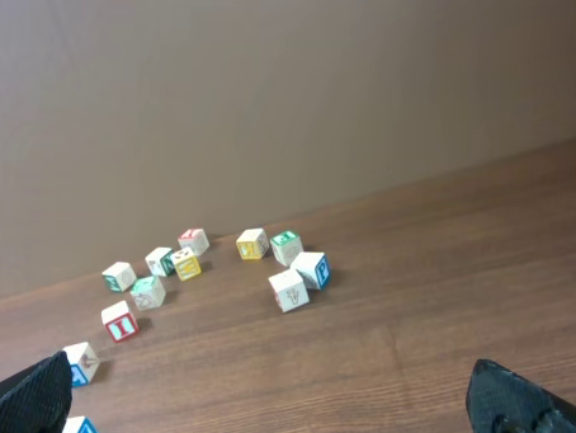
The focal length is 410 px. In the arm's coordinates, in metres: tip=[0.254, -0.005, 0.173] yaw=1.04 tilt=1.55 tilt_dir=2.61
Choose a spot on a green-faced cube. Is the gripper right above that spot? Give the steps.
Green-faced cube: at (287, 243)
Going straight down, the gripper lands: below the picture
Gap right in the picture ≈ -0.026 m
Gap up in the picture ≈ 0.373 m
Picture right, in the arm's axes = (cos(yaw), sin(yaw)) = (cos(1.04), sin(1.04)) = (0.506, 0.862)
Picture up, in the arm's axes = (-sin(yaw), cos(yaw)) = (-0.862, 0.506)
Move = gap right · picture right + gap up · picture up = -0.026 · (0.506, 0.862) + 0.373 · (-0.862, 0.506) = (-0.335, 0.166) m
Goal = tip + move = (0.254, -0.005) + (-0.335, 0.166) = (-0.081, 0.161) m
Length of the move = √((-0.335)² + 0.166²) = 0.374 m
Lined up (within 0.02 m)? 0.374 ≥ 0.02, so no
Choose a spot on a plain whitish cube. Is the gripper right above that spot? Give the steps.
Plain whitish cube: at (287, 281)
Going straight down, the gripper lands: below the picture
Gap right in the picture ≈ -0.029 m
Gap up in the picture ≈ 0.289 m
Picture right, in the arm's axes = (cos(yaw), sin(yaw)) = (cos(1.04), sin(1.04)) = (0.506, 0.862)
Picture up, in the arm's axes = (-sin(yaw), cos(yaw)) = (-0.862, 0.506)
Move = gap right · picture right + gap up · picture up = -0.029 · (0.506, 0.862) + 0.289 · (-0.862, 0.506) = (-0.264, 0.121) m
Goal = tip + move = (0.254, -0.005) + (-0.264, 0.121) = (-0.010, 0.116) m
Length of the move = √((-0.264)² + 0.121²) = 0.290 m
Lined up (within 0.02 m)? 0.290 ≥ 0.02, so no
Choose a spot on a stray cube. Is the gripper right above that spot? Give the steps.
Stray cube: at (117, 316)
Going straight down, the gripper lands: below the picture
Gap right in the picture ≈ -0.226 m
Gap up in the picture ≈ 0.301 m
Picture right, in the arm's axes = (cos(yaw), sin(yaw)) = (cos(1.04), sin(1.04)) = (0.506, 0.862)
Picture up, in the arm's axes = (-sin(yaw), cos(yaw)) = (-0.862, 0.506)
Move = gap right · picture right + gap up · picture up = -0.226 · (0.506, 0.862) + 0.301 · (-0.862, 0.506) = (-0.374, -0.043) m
Goal = tip + move = (0.254, -0.005) + (-0.374, -0.043) = (-0.120, -0.048) m
Length of the move = √((-0.374)² + (-0.043)²) = 0.376 m
Lined up (within 0.02 m)? 0.376 ≥ 0.02, so no
